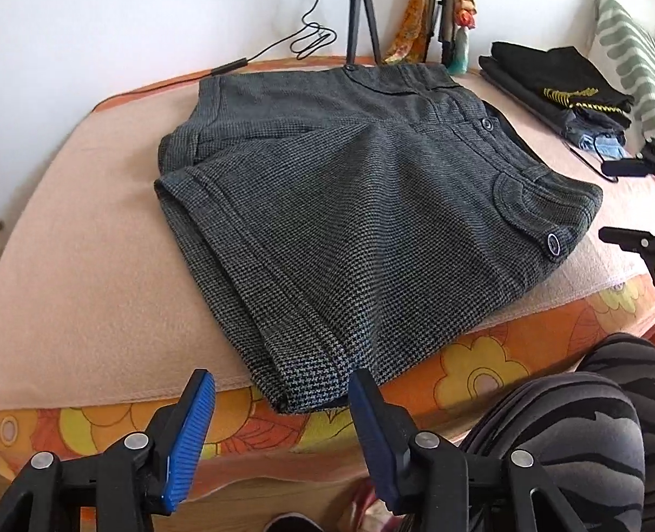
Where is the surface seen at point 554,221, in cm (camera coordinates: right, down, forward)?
(18.9, -3.9, 23.0)

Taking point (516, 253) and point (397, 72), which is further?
point (397, 72)

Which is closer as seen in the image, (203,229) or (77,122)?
(203,229)

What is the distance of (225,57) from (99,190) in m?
0.417

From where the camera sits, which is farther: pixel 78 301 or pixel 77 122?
pixel 77 122

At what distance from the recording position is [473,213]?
8.92 inches

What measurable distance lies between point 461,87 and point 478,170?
20.7 centimetres

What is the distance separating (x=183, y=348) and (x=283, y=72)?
0.412 meters

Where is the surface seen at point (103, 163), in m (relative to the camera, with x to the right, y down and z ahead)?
(-0.249, -0.123, 0.307)

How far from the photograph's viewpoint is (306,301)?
0.555ft

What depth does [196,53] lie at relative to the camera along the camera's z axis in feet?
1.640

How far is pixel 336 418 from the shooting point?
0.146 metres

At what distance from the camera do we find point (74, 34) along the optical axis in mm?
363

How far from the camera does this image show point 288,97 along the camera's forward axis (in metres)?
0.365

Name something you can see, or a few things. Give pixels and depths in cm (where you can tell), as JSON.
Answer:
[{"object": "striped cushion", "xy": [635, 61]}, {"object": "peach cloth", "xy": [83, 278], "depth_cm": 19.4}]

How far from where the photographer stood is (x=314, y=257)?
19.0 centimetres

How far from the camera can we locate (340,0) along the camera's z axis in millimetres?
466

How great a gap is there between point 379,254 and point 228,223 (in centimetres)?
10.0
